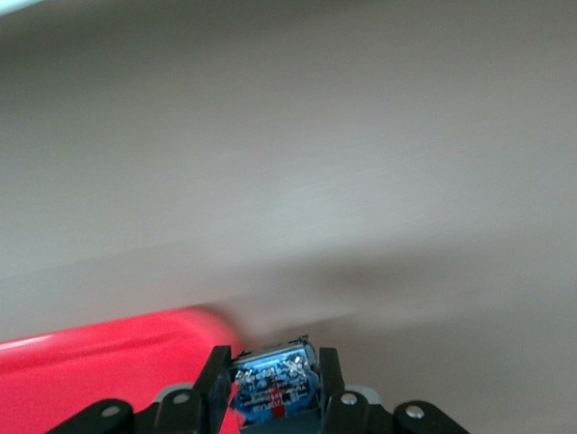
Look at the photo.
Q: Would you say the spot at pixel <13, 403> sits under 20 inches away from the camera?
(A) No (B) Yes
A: B
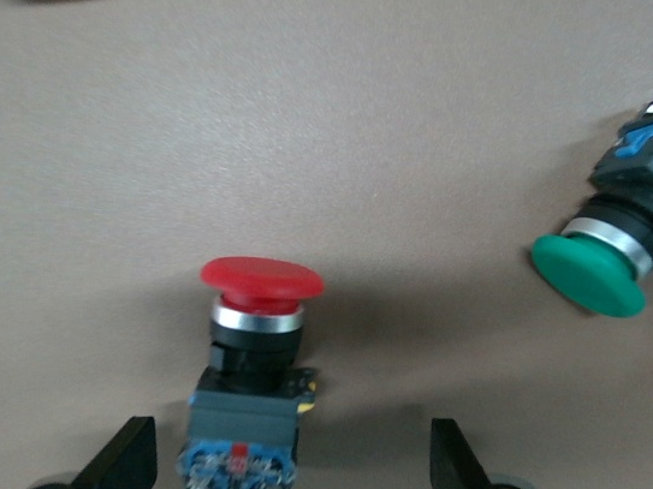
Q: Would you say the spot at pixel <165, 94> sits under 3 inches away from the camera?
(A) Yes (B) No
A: B
